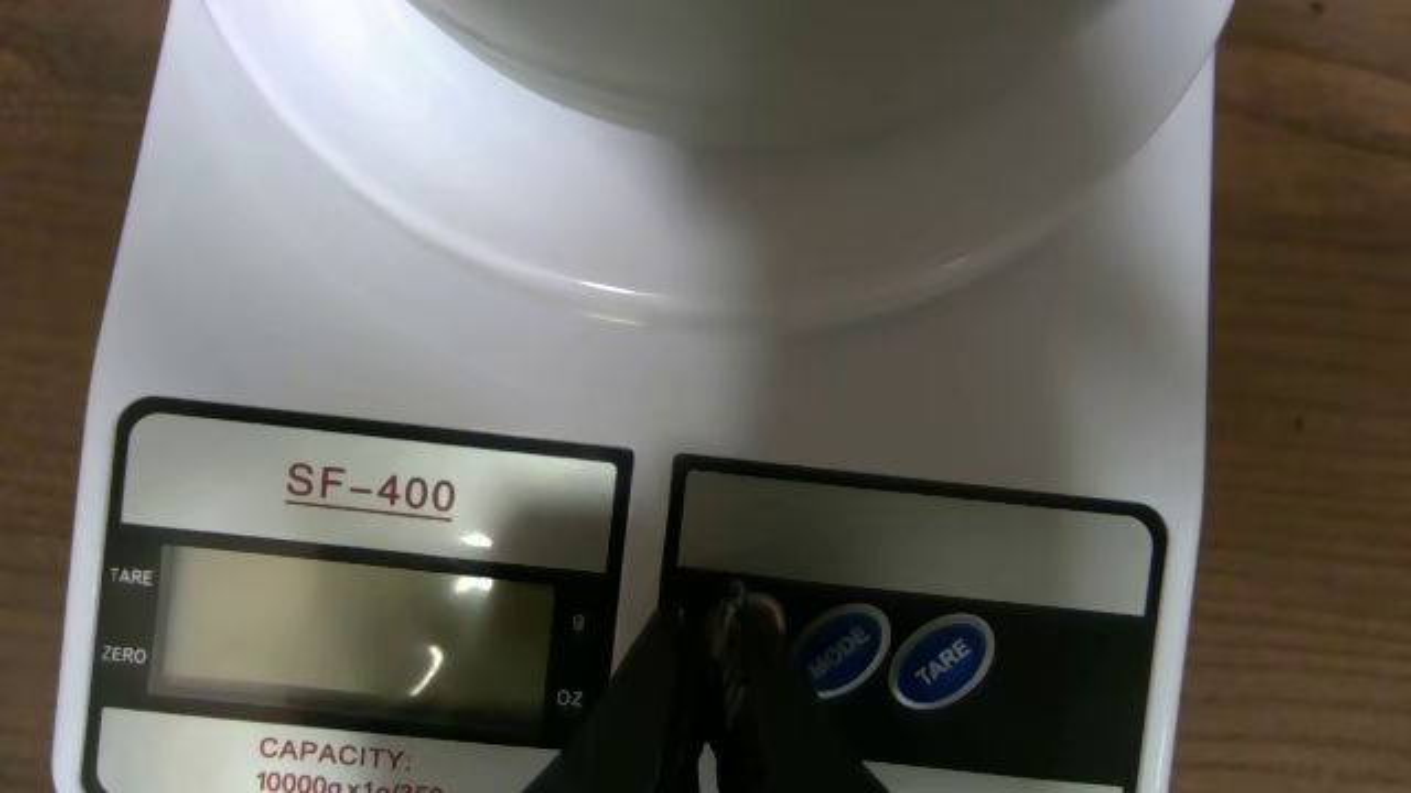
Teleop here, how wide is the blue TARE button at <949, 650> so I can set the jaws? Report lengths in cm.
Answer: About 1.1cm, judging by the image.
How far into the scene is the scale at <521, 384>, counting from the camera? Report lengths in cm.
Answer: I'd estimate 9.5cm.
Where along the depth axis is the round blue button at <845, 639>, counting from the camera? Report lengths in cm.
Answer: 9.6cm.
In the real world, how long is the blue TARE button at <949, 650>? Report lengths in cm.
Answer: around 1.6cm
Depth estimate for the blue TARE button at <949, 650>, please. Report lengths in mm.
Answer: I'd say 97mm.
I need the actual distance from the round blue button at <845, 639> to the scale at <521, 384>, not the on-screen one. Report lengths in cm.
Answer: The distance is about 5.5cm.
